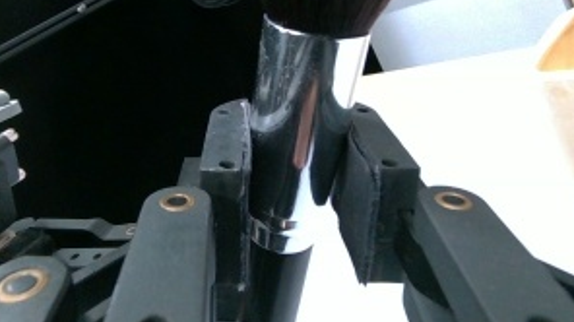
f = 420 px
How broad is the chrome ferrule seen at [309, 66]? Around 0.8 inches, I'd say.
